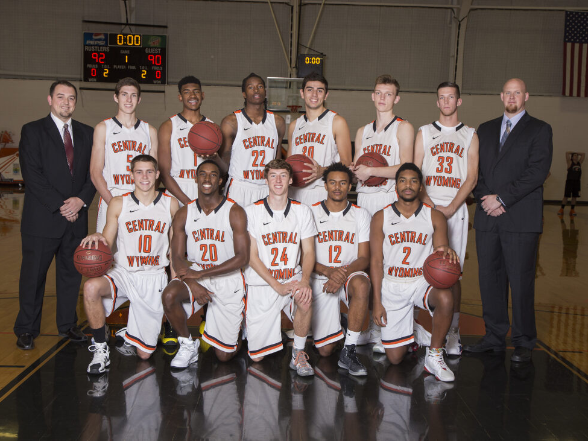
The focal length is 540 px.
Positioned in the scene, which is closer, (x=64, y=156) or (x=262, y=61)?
(x=64, y=156)

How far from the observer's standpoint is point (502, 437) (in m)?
2.69

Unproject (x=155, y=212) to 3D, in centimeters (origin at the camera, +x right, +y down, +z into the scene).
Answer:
(-98, -6, 376)

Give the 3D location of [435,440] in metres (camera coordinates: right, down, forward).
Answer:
(0.69, 1.08, 2.63)

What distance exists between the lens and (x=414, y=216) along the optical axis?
3.72m

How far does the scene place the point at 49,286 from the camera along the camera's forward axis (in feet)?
18.1

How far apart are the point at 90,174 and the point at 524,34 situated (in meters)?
13.5

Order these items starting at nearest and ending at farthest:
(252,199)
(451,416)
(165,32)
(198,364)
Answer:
1. (451,416)
2. (198,364)
3. (252,199)
4. (165,32)

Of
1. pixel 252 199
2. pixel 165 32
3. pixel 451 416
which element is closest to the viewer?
pixel 451 416

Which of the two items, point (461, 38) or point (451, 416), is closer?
point (451, 416)

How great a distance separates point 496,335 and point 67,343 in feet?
10.3

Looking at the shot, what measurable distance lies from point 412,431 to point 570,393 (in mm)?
1211

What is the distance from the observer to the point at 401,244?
12.2ft

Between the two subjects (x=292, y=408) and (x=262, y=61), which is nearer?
(x=292, y=408)

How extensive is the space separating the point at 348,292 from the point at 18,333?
235 centimetres

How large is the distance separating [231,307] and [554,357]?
7.69ft

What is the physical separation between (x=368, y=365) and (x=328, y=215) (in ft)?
3.53

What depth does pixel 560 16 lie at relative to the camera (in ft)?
46.5

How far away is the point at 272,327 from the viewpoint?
3676 millimetres

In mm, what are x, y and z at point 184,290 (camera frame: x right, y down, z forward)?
(-732, 469, 3580)

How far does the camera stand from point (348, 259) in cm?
386

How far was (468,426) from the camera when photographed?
2801 mm

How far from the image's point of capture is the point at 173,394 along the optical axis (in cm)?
307
